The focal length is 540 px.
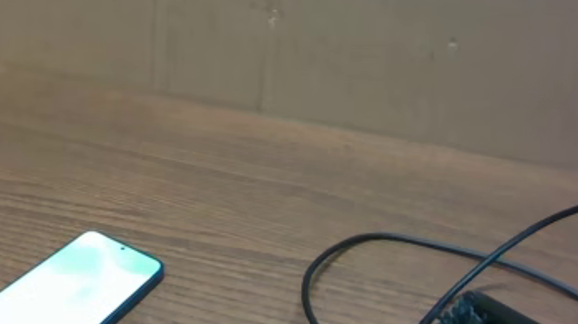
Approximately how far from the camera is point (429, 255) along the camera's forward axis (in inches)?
17.69

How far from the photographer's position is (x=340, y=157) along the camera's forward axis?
0.578 metres

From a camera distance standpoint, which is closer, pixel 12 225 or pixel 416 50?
pixel 12 225

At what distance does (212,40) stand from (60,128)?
21.0 cm

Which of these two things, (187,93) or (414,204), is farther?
(187,93)

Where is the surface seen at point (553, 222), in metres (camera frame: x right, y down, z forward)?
(0.225, 0.050, 0.518)

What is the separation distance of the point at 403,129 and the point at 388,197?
142 mm

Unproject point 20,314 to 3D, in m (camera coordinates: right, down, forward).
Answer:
(-0.166, 0.096, 0.317)

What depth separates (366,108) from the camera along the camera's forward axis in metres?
0.635

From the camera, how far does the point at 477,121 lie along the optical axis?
0.616 m

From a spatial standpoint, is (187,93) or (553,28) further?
(187,93)

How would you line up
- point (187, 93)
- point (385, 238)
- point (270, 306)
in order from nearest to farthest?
1. point (270, 306)
2. point (385, 238)
3. point (187, 93)

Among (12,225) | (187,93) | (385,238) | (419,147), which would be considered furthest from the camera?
(187,93)

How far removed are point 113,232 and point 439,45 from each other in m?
0.387

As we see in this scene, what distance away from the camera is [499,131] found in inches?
24.27

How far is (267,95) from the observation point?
0.654m

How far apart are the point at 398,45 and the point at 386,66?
2.6 cm

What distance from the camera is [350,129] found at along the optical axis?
0.641m

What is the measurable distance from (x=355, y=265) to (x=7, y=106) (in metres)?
0.439

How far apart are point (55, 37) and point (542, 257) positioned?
0.606m

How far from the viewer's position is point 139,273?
0.366 m

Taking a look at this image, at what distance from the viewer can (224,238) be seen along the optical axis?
429 mm

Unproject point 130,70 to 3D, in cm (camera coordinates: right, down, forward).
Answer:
(-20.9, -12.1, 68.0)
